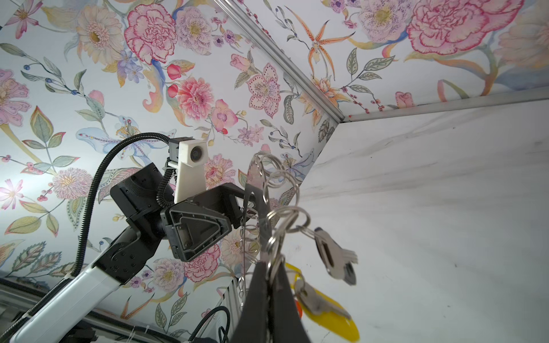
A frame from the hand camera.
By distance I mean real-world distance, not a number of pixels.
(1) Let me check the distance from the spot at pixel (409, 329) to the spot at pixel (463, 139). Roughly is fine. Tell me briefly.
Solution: Around 0.32 m.
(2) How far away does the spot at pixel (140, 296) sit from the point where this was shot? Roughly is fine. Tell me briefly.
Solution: Estimated at 0.67 m.
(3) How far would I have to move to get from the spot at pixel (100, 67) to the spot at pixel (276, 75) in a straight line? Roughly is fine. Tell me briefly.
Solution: Close to 0.56 m.
